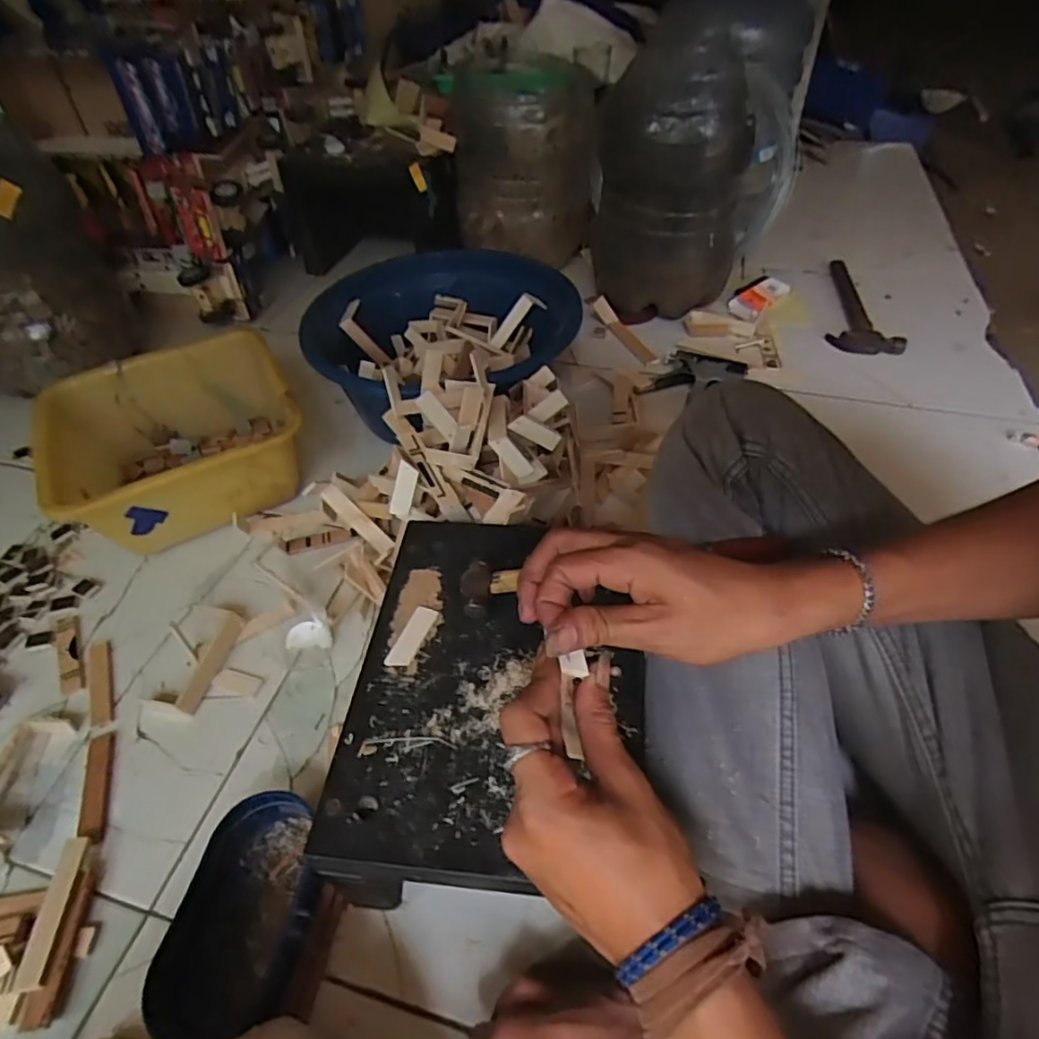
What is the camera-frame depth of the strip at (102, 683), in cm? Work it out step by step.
Edge pixels: (99, 642), (102, 727)
Physical span parallel to the image plane ~ 8.4 cm
Span in pixels = sqrt((102 - 99)**2 + (727 - 642)**2) = 85 px
Focal length ~ 620 px
Distance from the camera = focal length * physical span / span in pixels = 620 * 8.4 / 85 = 61.3 cm
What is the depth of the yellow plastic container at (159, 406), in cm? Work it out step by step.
Edge pixels: (35, 487), (299, 409)
Physical span parallel to the image plane ~ 34.0 cm
Span in pixels = sqrt((299 - 35)**2 + (487 - 409)**2) = 275 px
Distance from the camera = focal length * physical span / span in pixels = 620 * 34.0 / 275 = 76.7 cm
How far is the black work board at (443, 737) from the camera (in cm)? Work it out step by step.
Edge pixels: (482, 523), (482, 890)
Physical span parallel to the image plane ~ 27.0 cm
Span in pixels = 890 - 523 = 367 px
Distance from the camera = focal length * physical span / span in pixels = 620 * 27.0 / 367 = 45.6 cm
